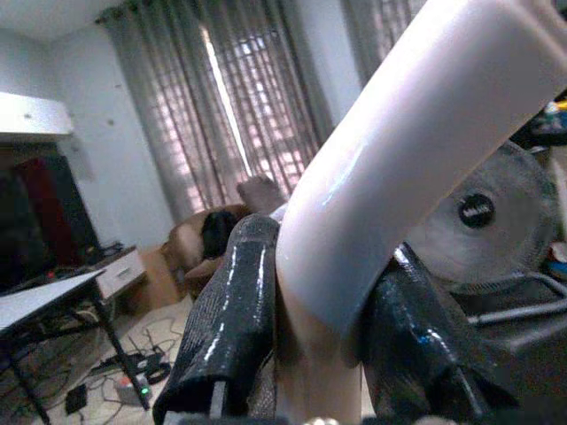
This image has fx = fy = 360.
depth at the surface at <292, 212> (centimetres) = 7.2
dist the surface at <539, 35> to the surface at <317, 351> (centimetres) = 8.2
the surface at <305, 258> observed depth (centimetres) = 6.6
